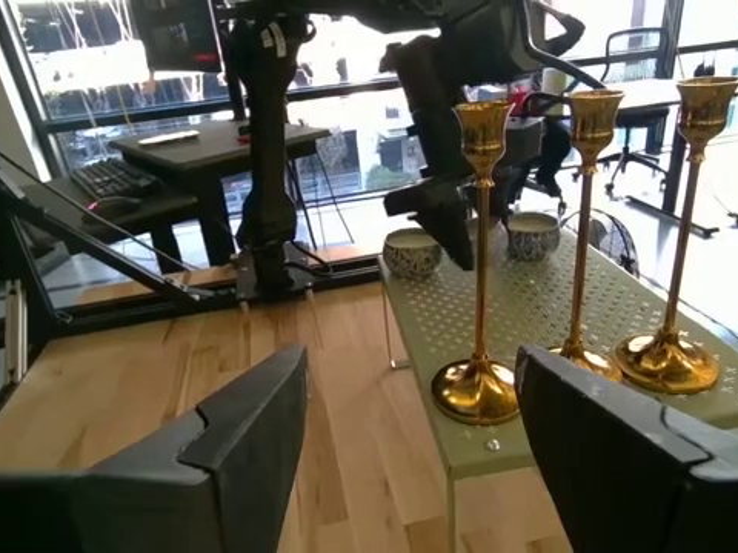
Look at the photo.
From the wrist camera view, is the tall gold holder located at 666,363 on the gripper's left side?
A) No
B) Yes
A
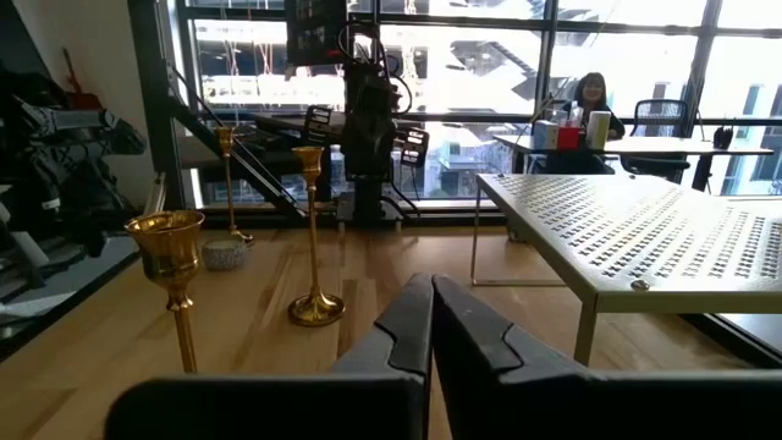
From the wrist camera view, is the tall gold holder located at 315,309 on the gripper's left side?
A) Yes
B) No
A
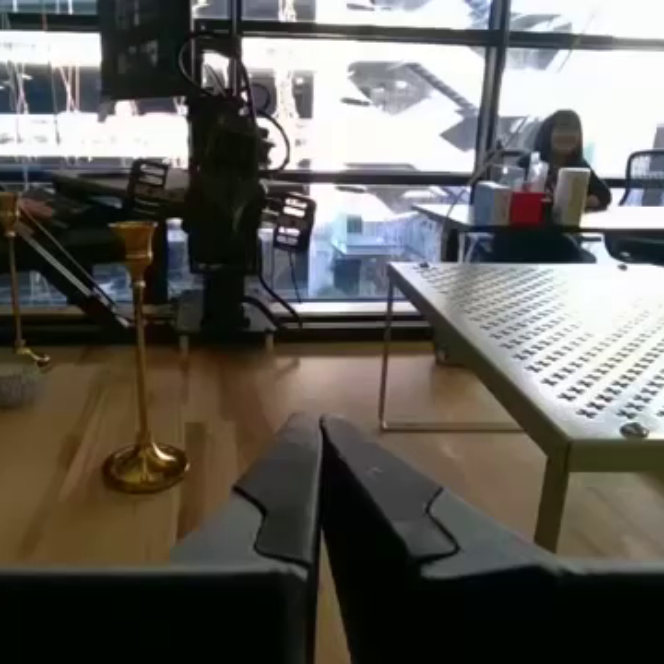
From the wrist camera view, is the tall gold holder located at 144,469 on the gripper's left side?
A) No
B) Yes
B
